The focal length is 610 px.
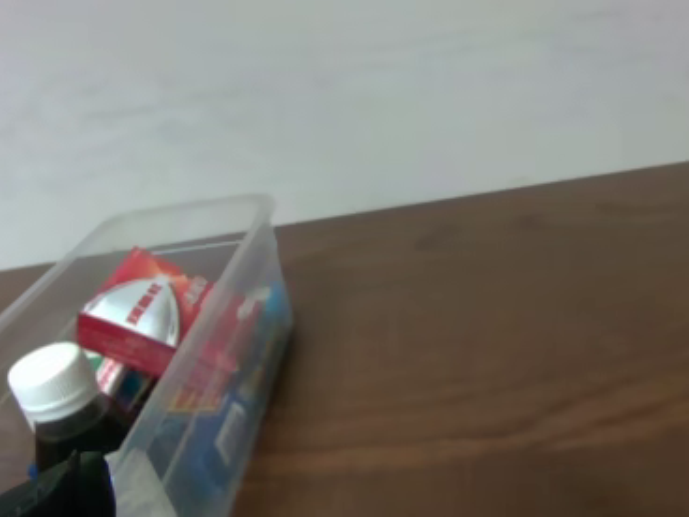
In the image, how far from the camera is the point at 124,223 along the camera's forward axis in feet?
1.464

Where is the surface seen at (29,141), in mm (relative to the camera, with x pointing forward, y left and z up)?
(624, 301, 112)

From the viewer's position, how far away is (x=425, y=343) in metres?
0.408

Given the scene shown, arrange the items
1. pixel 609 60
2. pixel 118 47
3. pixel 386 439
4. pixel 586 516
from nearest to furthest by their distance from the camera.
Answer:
pixel 586 516, pixel 386 439, pixel 609 60, pixel 118 47

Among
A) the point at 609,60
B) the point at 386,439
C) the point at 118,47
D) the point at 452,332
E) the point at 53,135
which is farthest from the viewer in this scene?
the point at 53,135

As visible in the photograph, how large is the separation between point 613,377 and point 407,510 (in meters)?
0.144

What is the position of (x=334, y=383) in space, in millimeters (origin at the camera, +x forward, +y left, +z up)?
(394, 6, -81)

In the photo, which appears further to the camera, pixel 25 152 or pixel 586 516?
pixel 25 152

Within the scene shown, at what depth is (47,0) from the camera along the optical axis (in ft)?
1.841

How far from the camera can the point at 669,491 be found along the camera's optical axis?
262mm

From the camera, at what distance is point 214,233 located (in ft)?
1.415

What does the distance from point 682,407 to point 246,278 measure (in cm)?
25.8

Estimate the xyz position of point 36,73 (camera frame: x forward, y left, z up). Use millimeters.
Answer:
(593, 278, 168)

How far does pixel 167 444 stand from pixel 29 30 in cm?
46.6

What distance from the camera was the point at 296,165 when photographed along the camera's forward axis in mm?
606

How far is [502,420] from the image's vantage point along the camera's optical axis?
329 millimetres

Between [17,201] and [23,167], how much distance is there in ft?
0.128

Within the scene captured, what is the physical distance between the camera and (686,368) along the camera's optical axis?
330mm

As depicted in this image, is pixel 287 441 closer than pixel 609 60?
Yes

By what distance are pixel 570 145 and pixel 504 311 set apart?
0.232 meters

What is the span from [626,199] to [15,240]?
618mm

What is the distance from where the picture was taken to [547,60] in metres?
0.534

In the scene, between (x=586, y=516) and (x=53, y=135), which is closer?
(x=586, y=516)
